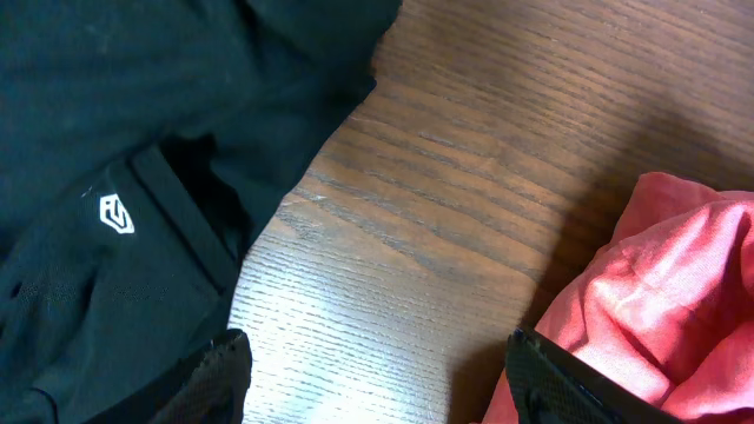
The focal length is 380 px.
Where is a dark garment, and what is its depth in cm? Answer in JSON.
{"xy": [177, 100], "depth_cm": 18.8}
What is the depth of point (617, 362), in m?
0.157
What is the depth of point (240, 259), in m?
0.199
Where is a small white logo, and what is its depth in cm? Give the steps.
Location: (113, 213)
Edges: (105, 197), (122, 233)
Size in pixels = √((122 − 105)² + (233 − 197)²) = 40 px
Real size ≈ 1.7 cm
Distance from the camera = focal length × real size ÷ size in pixels = 380 × 1.7 ÷ 40 = 16.1 cm
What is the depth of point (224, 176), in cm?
18.7
